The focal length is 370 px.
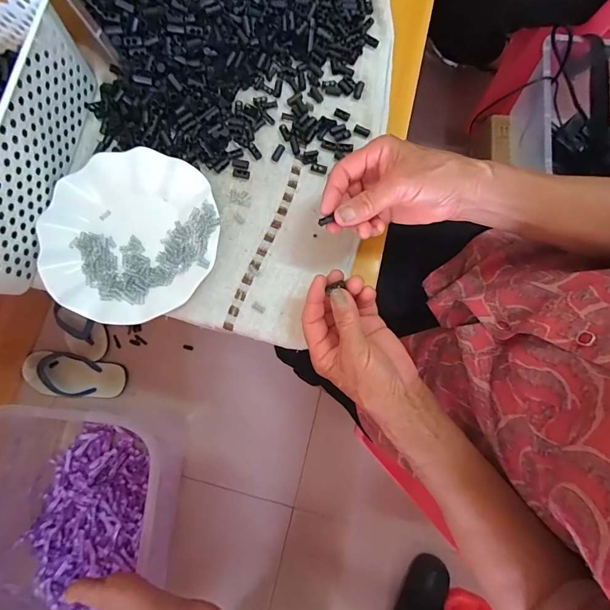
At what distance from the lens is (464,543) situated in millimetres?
325

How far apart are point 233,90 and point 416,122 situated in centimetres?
81.5

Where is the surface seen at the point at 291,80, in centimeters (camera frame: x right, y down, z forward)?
(-1.6, -26.3, 41.4)

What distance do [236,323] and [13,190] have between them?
24.0 centimetres

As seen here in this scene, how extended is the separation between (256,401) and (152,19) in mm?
734

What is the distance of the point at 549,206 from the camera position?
318 millimetres

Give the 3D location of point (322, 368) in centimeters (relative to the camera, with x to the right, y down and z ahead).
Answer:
(1.6, 5.7, 33.8)

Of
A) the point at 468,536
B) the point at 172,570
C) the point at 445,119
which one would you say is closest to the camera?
the point at 468,536

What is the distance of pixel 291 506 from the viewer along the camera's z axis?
825mm

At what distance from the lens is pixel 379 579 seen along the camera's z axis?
0.803 meters

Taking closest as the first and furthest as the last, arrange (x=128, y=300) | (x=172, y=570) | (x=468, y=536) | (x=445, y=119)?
(x=468, y=536) < (x=128, y=300) < (x=172, y=570) < (x=445, y=119)

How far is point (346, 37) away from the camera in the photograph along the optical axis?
416 millimetres

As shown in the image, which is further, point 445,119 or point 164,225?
point 445,119

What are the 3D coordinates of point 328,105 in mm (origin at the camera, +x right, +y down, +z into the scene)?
(26, -231, 411)

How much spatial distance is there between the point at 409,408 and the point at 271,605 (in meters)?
0.711

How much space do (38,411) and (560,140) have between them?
3.277 ft

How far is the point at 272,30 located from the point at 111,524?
0.905m

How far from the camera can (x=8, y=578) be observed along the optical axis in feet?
2.544

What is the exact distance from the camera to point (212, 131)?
0.392 meters

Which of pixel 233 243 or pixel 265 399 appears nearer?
pixel 233 243

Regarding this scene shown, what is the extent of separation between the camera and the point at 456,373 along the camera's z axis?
39.0 cm

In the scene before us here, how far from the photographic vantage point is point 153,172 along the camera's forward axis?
0.390 metres

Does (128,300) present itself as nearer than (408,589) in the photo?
Yes
